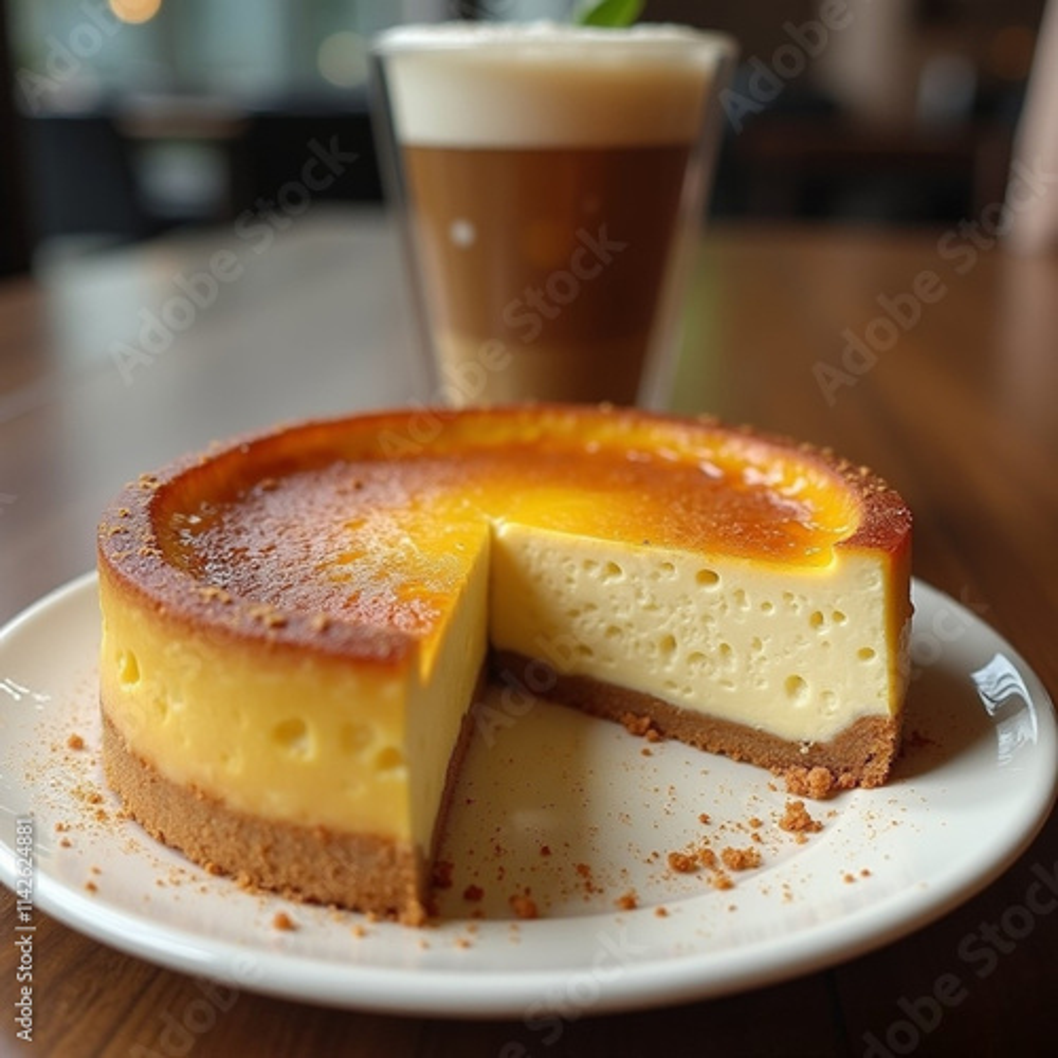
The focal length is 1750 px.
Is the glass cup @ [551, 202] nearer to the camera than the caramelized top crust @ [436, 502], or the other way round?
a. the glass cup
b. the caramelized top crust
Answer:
b
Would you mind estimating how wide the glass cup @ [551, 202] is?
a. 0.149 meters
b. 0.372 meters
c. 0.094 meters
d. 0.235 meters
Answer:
c
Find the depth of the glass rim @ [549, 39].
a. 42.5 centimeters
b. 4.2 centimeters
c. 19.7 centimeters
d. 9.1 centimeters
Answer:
a
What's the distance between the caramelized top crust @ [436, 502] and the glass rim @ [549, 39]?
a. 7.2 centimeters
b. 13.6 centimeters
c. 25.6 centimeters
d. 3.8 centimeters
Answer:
b
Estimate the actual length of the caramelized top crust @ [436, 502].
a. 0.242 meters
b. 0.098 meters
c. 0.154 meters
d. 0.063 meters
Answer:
c
